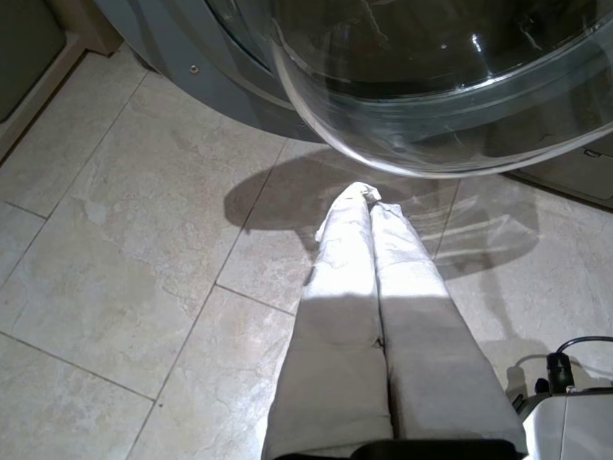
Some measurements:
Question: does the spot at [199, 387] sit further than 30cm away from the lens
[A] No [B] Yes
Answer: [B]

